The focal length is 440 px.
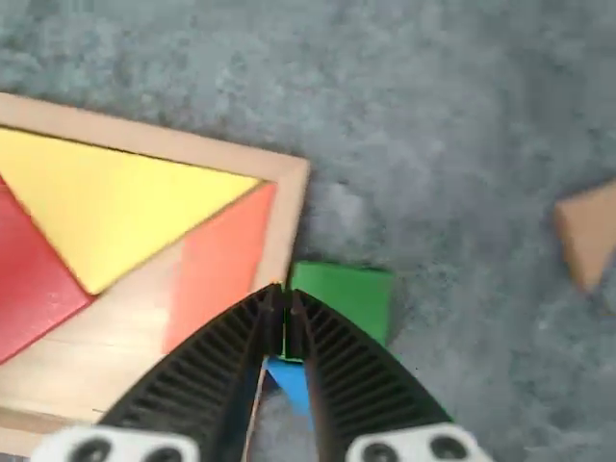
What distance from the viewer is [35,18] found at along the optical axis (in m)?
0.15

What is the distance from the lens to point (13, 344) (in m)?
0.15

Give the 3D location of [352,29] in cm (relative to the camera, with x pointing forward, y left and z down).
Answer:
(15.2, -1.7, -6.8)

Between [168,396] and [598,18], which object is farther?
[598,18]

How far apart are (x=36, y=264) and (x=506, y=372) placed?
173mm

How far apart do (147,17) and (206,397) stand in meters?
0.13

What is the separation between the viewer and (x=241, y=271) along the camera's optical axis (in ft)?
0.49

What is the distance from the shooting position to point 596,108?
158 mm

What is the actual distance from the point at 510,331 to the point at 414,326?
36 millimetres

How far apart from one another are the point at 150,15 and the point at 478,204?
0.13m

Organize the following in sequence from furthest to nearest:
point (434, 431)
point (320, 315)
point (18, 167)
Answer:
point (18, 167)
point (320, 315)
point (434, 431)

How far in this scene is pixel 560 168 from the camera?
0.16 meters

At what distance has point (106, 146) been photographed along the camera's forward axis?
0.14 metres

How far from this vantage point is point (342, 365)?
0.314ft

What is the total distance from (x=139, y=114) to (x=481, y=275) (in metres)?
0.14

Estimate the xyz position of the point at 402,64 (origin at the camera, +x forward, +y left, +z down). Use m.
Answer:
(0.154, -0.035, -0.057)

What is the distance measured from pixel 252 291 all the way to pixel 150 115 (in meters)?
0.07

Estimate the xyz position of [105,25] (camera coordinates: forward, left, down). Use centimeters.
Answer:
(15.0, 6.8, -6.8)

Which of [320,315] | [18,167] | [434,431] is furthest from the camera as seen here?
[18,167]

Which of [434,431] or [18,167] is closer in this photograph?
[434,431]

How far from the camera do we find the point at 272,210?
0.15 metres

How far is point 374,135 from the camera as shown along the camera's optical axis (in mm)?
156
